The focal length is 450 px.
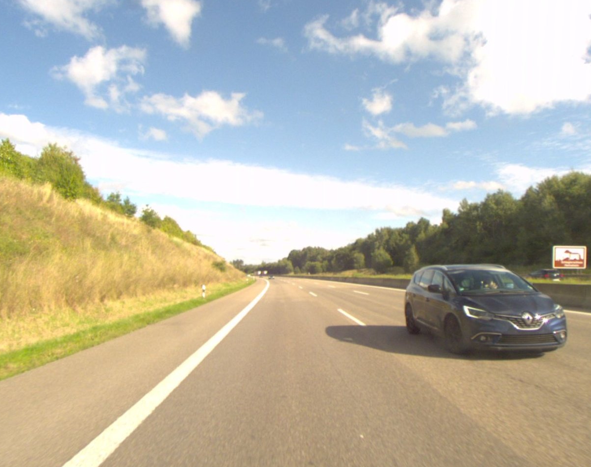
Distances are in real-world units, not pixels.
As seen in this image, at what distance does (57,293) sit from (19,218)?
10.0 m

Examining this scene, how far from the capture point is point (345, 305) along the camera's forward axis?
21.7 metres

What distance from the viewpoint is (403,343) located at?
1007cm

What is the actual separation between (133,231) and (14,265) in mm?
29776

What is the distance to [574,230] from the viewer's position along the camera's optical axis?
7589 centimetres

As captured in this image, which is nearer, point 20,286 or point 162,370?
point 162,370

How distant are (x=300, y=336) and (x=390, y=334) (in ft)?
7.79

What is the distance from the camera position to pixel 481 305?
9.92 meters

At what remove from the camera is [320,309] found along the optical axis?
19520mm

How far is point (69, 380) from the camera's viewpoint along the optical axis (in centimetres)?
723

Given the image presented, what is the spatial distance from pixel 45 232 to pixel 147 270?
606cm

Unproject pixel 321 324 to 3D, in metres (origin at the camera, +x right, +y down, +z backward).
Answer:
(0.78, 3.00, -14.20)

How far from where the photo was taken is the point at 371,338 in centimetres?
1105

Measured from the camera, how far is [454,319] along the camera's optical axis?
9.75 meters

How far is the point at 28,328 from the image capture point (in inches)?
516

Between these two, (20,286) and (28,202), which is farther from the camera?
(28,202)

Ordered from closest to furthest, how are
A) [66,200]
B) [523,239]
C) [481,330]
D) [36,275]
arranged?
[481,330] < [36,275] < [66,200] < [523,239]

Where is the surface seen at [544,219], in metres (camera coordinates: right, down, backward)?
(42.61, -1.92, -78.56)

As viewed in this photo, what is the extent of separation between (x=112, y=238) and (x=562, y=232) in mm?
70034

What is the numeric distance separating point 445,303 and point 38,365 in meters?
8.57

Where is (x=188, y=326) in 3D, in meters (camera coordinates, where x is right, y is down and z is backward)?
(-3.63, 3.16, -14.61)

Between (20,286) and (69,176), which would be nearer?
(20,286)

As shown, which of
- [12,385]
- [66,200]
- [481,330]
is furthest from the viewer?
[66,200]
